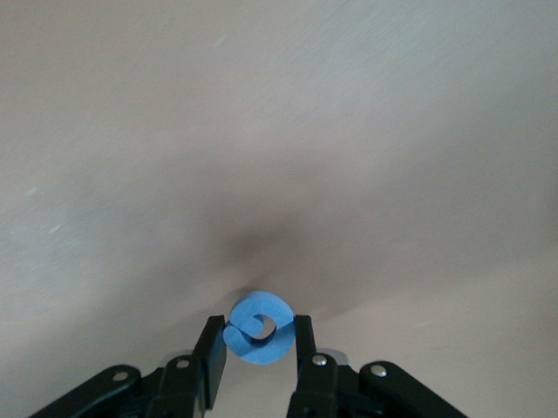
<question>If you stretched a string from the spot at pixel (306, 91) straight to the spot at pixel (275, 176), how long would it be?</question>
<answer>0.042 meters</answer>
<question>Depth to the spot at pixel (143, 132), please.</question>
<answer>0.158 meters</answer>
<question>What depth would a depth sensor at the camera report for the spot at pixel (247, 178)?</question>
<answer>0.165 meters</answer>
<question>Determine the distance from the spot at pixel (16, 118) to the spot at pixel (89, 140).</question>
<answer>0.034 meters</answer>
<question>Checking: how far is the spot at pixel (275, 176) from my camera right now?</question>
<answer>0.165 meters</answer>
